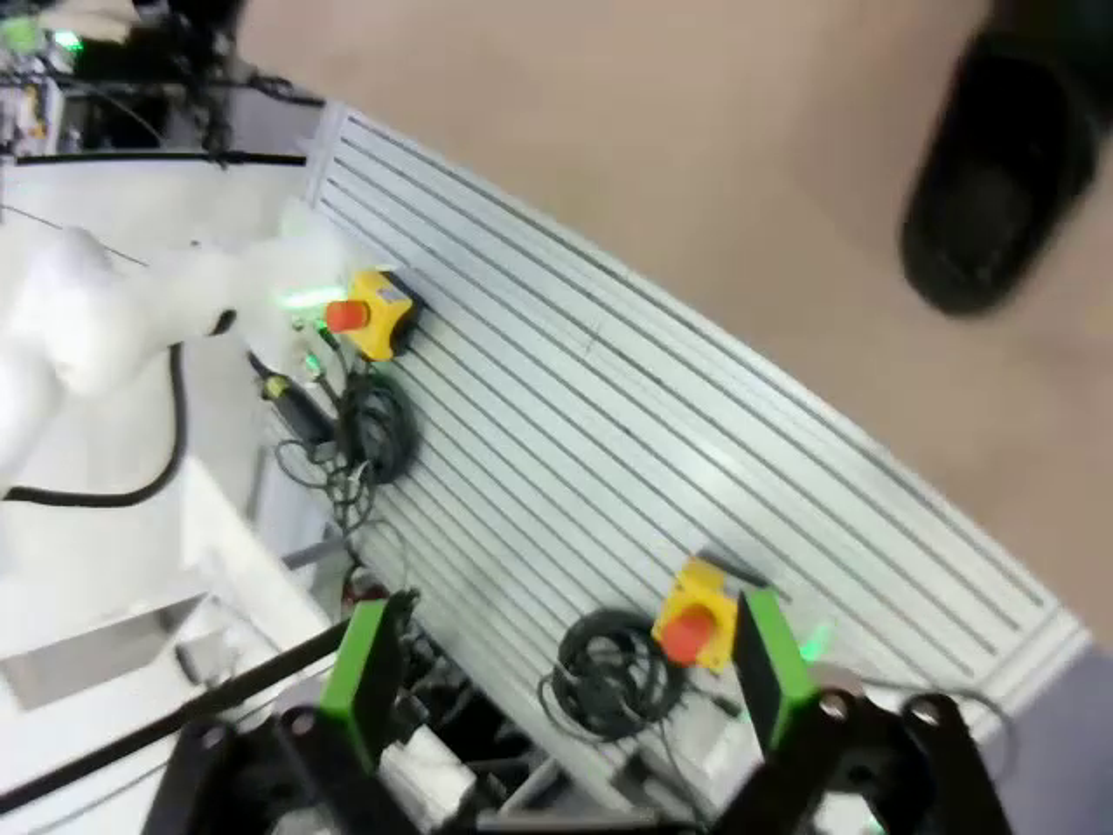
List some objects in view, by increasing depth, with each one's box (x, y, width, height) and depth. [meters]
- coiled black cable: [537, 609, 173, 221]; 0.634 m
- coiled black cable: [275, 360, 142, 184]; 0.784 m

